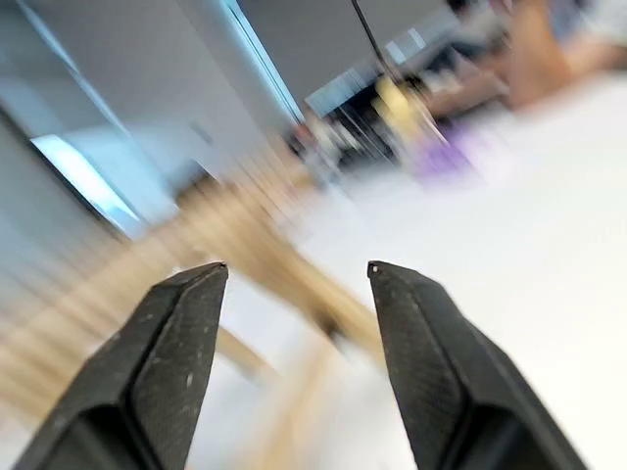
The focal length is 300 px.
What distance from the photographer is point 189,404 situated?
72mm

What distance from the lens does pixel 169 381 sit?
0.062 metres

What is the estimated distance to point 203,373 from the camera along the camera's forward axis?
8.2 centimetres

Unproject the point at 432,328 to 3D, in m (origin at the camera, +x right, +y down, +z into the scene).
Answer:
(0.025, 0.016, 0.062)

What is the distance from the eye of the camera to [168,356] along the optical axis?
0.203 feet

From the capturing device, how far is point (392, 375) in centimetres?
8.6

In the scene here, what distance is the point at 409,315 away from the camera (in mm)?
70

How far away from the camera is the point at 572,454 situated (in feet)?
0.151

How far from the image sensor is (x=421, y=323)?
0.064 meters

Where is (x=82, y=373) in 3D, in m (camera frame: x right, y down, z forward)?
(-0.041, 0.022, 0.054)

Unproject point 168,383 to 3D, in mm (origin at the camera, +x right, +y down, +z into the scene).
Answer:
(-29, 28, 62)

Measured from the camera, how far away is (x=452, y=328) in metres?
0.061

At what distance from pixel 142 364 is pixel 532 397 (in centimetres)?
7.2

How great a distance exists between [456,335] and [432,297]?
11 mm
